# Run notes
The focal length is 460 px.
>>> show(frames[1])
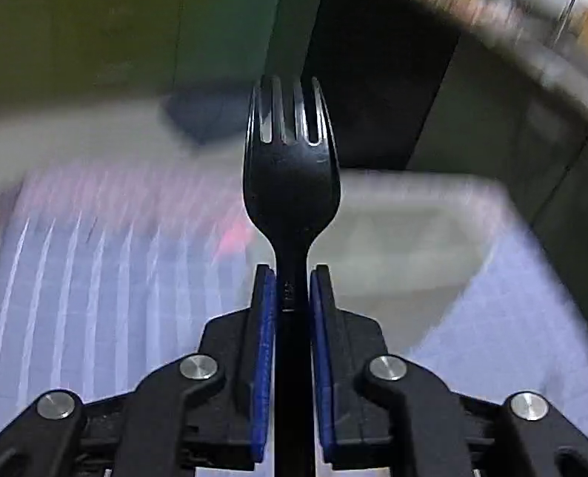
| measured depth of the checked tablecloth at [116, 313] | 36 cm |
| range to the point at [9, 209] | 40 cm |
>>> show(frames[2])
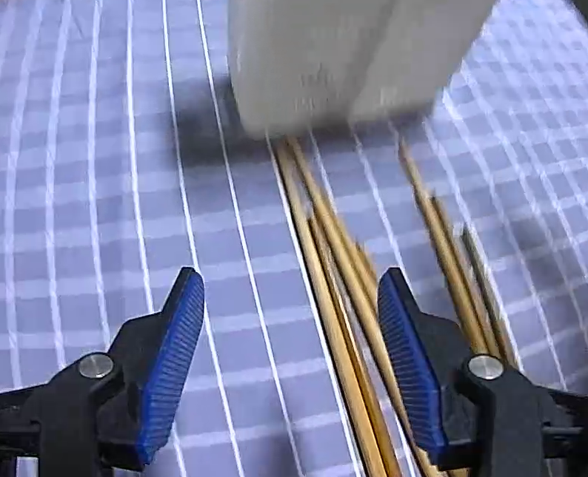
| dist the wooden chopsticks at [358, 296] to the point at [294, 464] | 9 cm |
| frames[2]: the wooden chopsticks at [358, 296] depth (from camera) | 24 cm |
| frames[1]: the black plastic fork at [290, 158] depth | 13 cm |
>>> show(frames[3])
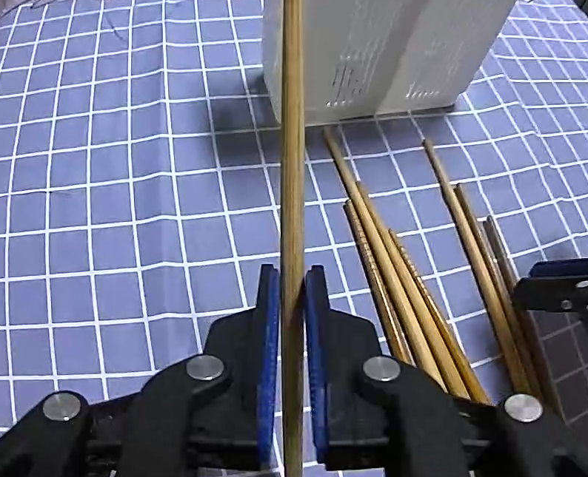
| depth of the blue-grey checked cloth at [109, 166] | 25 cm |
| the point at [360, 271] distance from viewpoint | 24 cm |
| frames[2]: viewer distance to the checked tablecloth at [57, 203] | 24 cm |
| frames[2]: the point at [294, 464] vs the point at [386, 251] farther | the point at [386, 251] |
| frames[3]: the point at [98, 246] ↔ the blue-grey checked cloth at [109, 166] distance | 5 cm |
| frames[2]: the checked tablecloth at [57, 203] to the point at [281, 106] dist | 14 cm |
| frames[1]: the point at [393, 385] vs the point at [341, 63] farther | the point at [341, 63] |
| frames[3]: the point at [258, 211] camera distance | 25 cm |
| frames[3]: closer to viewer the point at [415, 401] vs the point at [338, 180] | the point at [415, 401] |
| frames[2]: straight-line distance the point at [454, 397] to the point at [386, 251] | 18 cm |
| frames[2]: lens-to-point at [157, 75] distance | 28 cm |
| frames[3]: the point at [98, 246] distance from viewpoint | 23 cm |
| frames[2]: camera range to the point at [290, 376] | 22 cm |
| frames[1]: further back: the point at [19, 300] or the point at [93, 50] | the point at [93, 50] |
